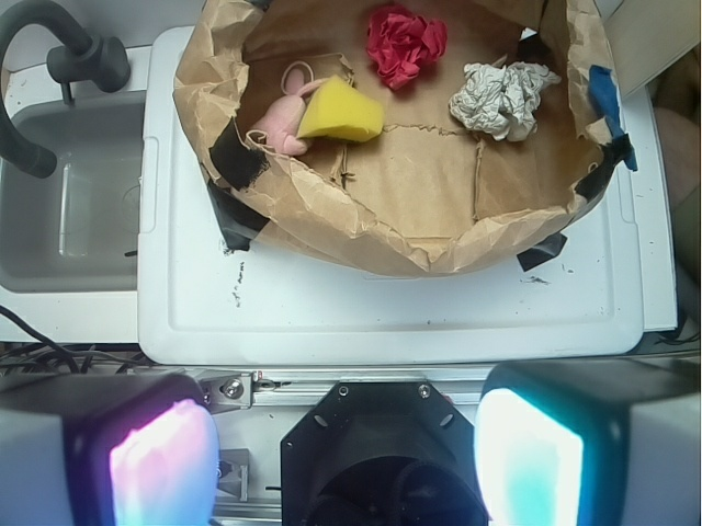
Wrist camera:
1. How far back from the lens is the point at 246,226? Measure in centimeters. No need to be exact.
24 centimeters.
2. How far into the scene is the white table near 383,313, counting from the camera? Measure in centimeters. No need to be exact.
28 centimeters.
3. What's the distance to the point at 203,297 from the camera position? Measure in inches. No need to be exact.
11 inches.
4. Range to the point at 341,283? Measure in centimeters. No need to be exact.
29 centimeters.
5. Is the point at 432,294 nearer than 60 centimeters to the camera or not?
Yes.
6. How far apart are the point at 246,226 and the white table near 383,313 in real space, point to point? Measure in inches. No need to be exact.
5 inches.
